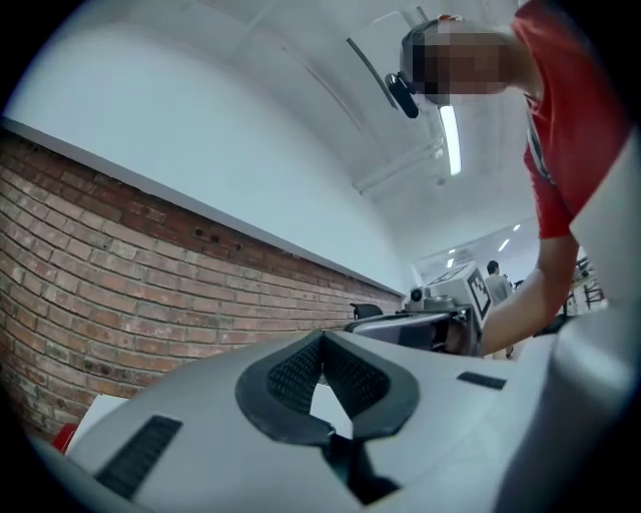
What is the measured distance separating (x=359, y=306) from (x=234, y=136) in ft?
4.309

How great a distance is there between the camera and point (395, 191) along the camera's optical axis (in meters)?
2.636

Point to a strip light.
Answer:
(449, 140)

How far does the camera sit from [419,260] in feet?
9.472

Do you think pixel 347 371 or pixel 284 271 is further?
pixel 284 271

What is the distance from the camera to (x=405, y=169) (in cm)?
182.5

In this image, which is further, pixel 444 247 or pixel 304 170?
pixel 444 247

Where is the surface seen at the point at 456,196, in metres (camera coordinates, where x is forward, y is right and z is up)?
(2.628, 3.069, 1.350)

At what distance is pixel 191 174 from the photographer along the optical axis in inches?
17.92

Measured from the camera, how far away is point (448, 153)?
1524 millimetres

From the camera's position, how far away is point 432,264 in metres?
5.251

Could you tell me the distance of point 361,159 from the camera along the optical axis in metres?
2.064

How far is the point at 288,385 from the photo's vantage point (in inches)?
2.50

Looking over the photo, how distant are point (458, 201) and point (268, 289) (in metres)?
4.061

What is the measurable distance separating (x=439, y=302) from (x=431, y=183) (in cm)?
336.4

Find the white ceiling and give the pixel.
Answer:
(331, 112)

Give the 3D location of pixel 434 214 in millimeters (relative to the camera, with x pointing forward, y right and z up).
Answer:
(2872, 2537, 929)

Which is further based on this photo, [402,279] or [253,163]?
[402,279]

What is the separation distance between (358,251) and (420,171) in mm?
2150
